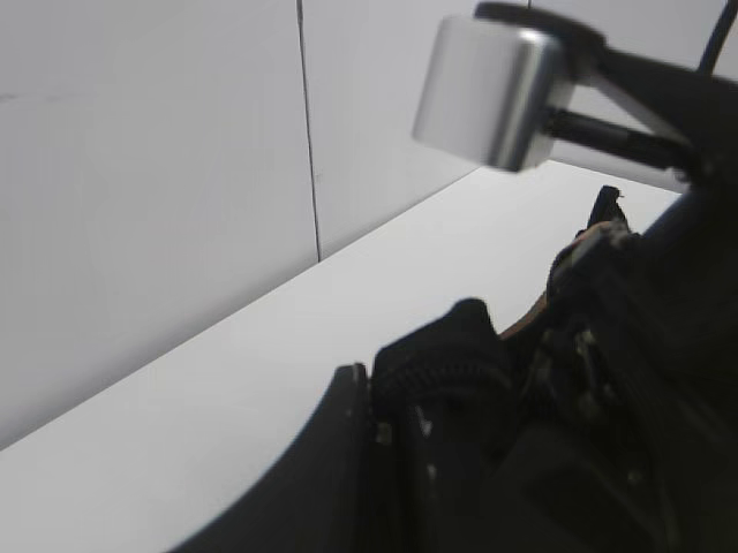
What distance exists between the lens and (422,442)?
3.41 inches

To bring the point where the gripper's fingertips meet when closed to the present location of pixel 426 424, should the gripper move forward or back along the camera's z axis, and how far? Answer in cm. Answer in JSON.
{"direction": "back", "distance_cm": 2.8}

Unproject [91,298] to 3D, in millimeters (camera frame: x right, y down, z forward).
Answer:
(-216, 30, 439)

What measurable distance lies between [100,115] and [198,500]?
0.875 ft

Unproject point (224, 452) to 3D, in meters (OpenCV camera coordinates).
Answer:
(-0.102, 0.132, 0.392)

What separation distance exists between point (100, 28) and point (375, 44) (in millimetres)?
278

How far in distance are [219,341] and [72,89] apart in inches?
8.88

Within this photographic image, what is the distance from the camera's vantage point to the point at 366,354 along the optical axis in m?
0.48

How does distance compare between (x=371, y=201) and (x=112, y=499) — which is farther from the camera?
(x=371, y=201)

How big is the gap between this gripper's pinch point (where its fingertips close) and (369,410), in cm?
1.8

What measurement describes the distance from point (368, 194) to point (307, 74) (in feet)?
0.57

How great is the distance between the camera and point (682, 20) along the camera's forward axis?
70.6cm

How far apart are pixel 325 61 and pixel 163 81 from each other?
166 mm

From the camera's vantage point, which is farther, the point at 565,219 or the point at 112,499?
the point at 565,219

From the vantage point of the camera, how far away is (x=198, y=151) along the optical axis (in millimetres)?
465

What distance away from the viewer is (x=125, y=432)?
0.41 m

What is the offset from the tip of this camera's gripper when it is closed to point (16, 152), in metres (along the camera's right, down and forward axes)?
(-0.229, -0.101, 0.244)

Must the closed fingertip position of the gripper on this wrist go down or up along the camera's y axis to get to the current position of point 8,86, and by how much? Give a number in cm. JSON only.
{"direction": "up", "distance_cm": 13.8}

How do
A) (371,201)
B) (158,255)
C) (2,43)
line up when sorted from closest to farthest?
1. (2,43)
2. (158,255)
3. (371,201)

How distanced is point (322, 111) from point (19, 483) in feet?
1.27

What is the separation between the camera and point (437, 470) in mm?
79

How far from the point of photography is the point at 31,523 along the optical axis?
346 millimetres

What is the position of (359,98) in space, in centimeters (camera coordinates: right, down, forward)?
(-1.4, -16.7, 58.6)

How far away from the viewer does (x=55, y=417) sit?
1.461ft

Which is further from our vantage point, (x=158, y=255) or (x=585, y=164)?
(x=585, y=164)

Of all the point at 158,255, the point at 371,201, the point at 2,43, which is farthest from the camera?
the point at 371,201

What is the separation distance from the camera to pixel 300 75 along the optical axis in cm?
51.5
